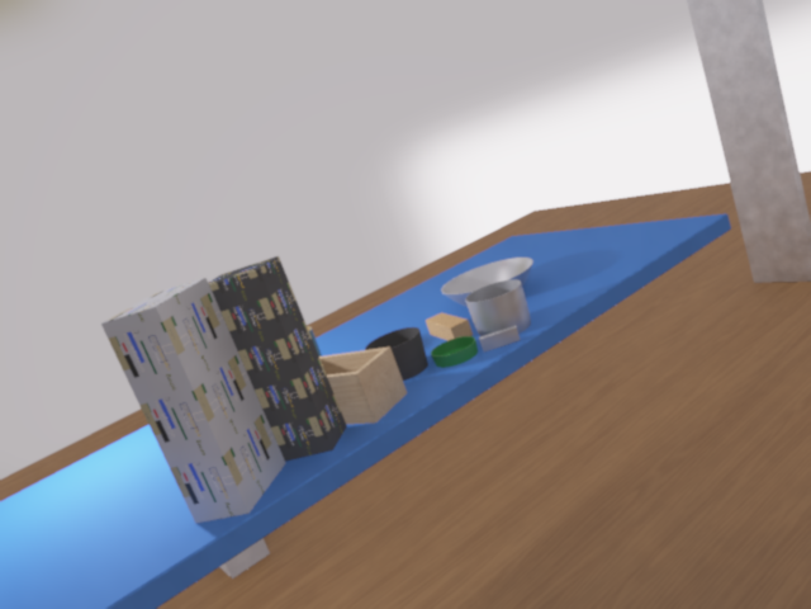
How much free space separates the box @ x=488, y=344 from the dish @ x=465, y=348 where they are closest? ~0.7 cm.
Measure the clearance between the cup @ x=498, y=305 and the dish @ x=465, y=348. ~2.0 cm.
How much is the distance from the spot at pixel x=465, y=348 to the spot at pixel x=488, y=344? ~3.4 cm.
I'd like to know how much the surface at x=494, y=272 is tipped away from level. ~52 deg.
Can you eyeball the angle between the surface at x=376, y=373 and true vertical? ~0 deg.
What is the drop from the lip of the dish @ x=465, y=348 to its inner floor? ~1.5 cm.
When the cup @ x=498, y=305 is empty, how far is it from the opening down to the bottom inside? ~5.5 cm.
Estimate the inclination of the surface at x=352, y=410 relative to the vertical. ~0 deg.
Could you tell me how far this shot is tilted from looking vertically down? ~77 deg.
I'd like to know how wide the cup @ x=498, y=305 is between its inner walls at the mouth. ~8.2 cm.
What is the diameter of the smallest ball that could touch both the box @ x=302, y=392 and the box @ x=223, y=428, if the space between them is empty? ~0.5 cm.
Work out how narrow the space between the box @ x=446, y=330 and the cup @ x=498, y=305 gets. ~1.3 cm.
